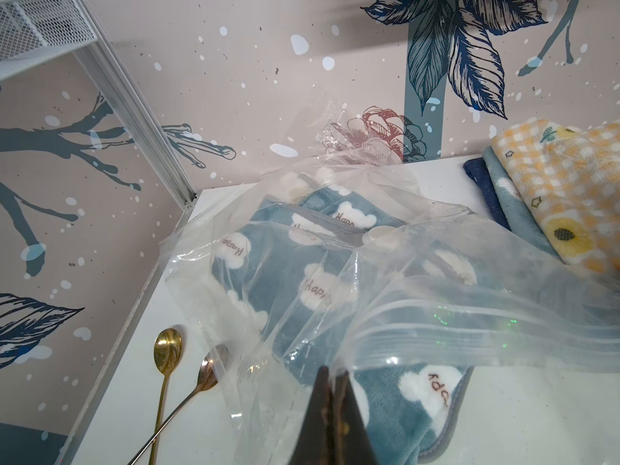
### Distance of the point at (490, 19) from the lens? I need it in centimeters. A rough figure will do.
44

### distance from camera to the point at (530, 90)? I need it in centimeters. A rough figure will do.
51

### From this vantage point, how far off is the point at (111, 191)? I need it in centimeters. A rough figure will do.
50

### Length of the straight line joining the point at (589, 176) and the point at (490, 19)? I need it in centimeters. A rough figure will do.
31

### How far does the point at (203, 403) lie from the point of view of this shot? I need it in centimeters. A rough figure will do.
34

### What's the distance to the point at (589, 176) from the camera position? I need it in centimeters. A rough figure will do.
33

### Tell me the distance between the point at (530, 90) and the point at (203, 403). I need it in centimeters. A rough figure will do.
78

### Please report the distance between the lens and the point at (558, 233). I need it in centimeters. A rough figure will do.
32

